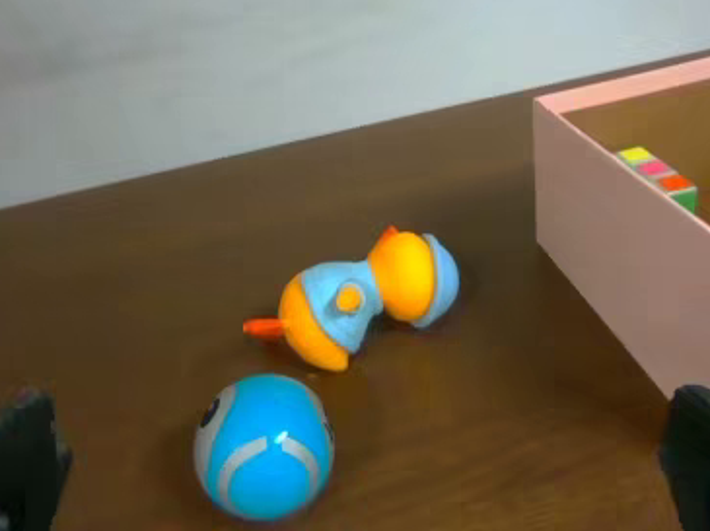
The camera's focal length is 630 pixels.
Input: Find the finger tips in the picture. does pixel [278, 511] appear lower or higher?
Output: lower
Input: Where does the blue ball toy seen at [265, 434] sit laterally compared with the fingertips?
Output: left 4.0 centimeters
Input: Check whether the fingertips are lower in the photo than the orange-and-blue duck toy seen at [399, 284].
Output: yes
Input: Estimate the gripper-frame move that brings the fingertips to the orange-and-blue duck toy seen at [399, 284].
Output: right 1.7 centimeters, then down 12.2 centimeters, then forward 22.0 centimeters
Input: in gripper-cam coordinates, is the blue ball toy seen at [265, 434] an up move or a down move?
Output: down
